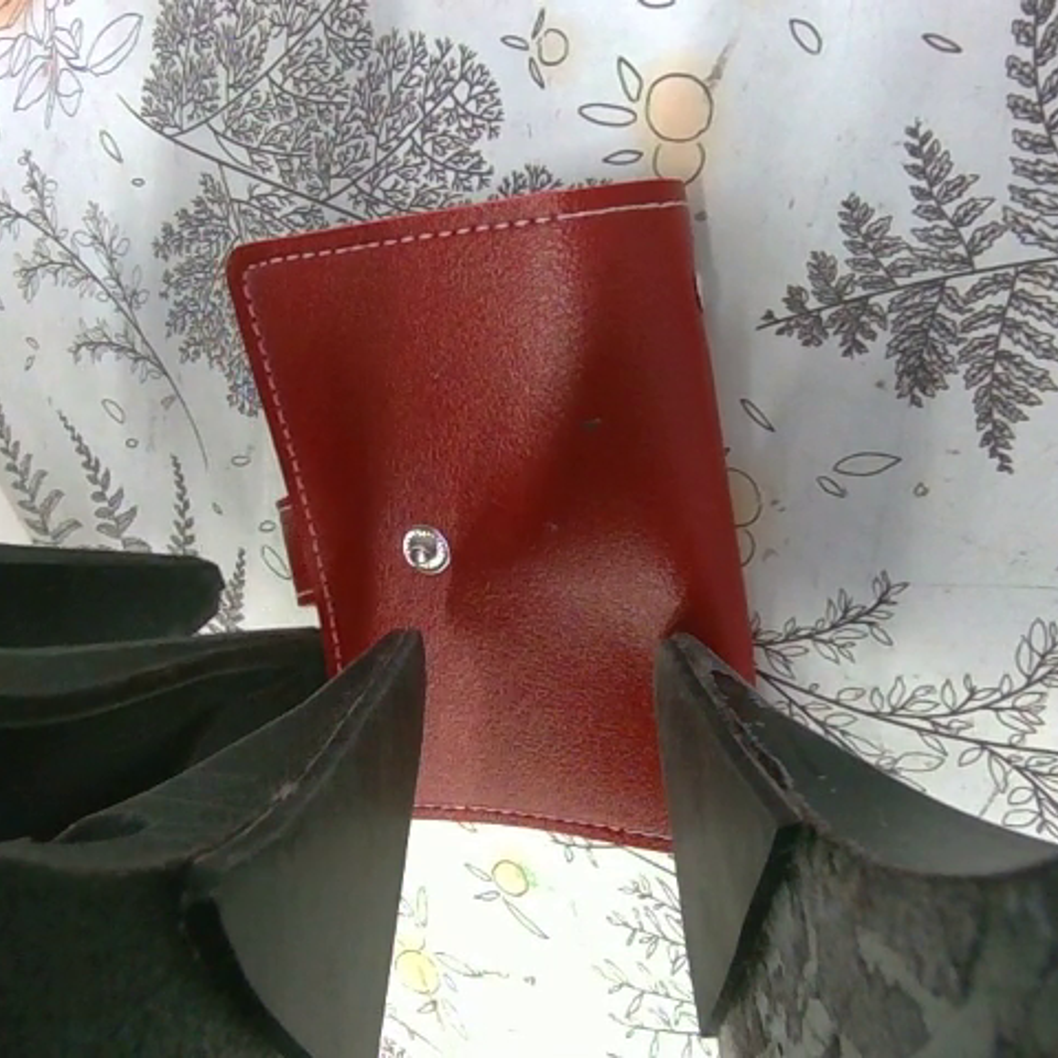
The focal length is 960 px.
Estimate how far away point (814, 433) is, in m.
0.143
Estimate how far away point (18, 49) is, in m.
0.218
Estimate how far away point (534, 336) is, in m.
0.138
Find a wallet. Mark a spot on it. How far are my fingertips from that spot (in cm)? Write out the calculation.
Where the fingertips would meet: pixel (539, 657), depth ≈ 14.9 cm
Wallet: pixel (474, 336), depth ≈ 14.0 cm
Forward = object depth - fingertip depth = 14.0 - 14.9 = -0.9 cm
Right of the fingertips ≈ -0.9 cm
Down from the fingertips ≈ -4.8 cm
Straight-line distance = √(forward² + right² + down²) = √((-0.9)² + (-0.9)² + (-4.8)²) = 5.0 cm
